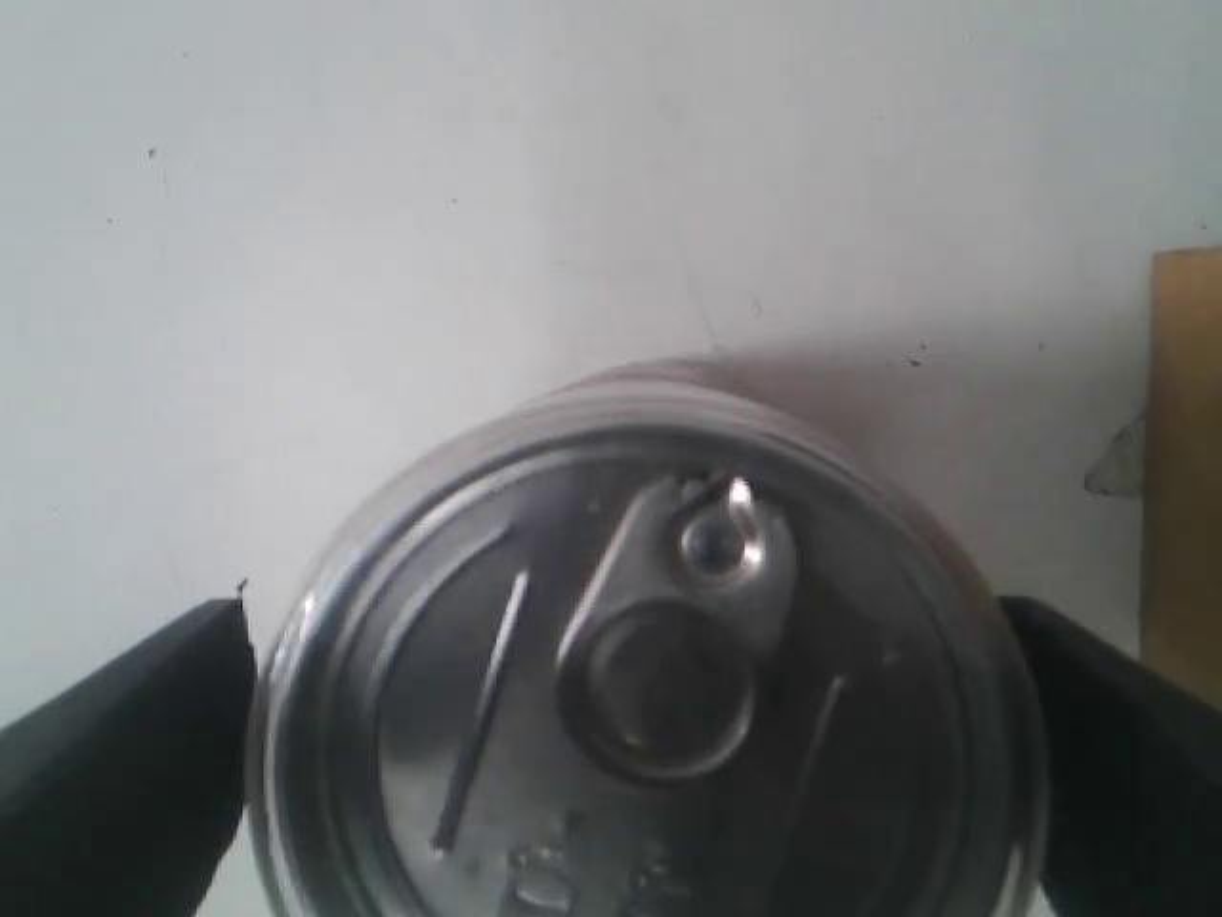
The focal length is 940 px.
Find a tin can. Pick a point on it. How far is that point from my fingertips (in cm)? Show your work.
Where the fingertips would meet: pixel (621, 667), depth ≈ 12.0 cm
Tin can: pixel (634, 658), depth ≈ 9.1 cm
Forward = object depth − fingertip depth = 9.1 − 12.0 = -2.9 cm
Right of the fingertips ≈ 0.1 cm
Down from the fingertips ≈ -0.9 cm
Distance = √(forward² + right² + down²) = √((-2.9)² + 0.1² + (-0.9)²) = 3.0 cm
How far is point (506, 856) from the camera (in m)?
0.093
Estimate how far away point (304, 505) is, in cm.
21.6
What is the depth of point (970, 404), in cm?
20.4
